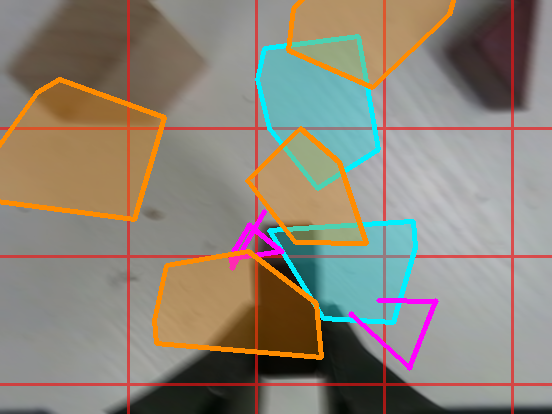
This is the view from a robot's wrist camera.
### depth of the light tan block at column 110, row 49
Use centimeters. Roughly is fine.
11 cm.

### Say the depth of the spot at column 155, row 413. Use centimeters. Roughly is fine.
8 cm.

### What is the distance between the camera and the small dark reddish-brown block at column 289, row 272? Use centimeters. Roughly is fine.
12 cm.

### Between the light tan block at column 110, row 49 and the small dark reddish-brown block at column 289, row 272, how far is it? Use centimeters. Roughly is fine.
6 cm.

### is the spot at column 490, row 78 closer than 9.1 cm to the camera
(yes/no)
No.

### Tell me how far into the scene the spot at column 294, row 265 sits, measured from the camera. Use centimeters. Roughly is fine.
12 cm.

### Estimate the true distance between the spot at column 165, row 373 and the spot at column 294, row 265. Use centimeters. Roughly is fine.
12 cm.

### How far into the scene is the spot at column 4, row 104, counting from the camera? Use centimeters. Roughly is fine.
20 cm.

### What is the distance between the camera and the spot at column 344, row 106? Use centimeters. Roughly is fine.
20 cm.

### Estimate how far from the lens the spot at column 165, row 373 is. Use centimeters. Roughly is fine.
21 cm.

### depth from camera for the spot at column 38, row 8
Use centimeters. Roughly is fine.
19 cm.

